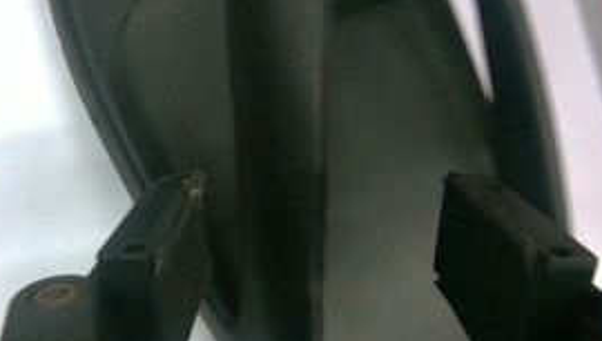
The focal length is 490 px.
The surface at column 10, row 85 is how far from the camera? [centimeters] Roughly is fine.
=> 15 cm
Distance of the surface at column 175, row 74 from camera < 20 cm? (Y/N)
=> Y
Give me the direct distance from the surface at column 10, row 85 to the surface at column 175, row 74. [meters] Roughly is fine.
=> 0.05 m
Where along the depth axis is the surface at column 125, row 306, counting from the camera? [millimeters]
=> 71 mm
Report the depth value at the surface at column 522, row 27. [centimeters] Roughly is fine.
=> 17 cm
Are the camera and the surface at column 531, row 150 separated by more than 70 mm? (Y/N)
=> Y
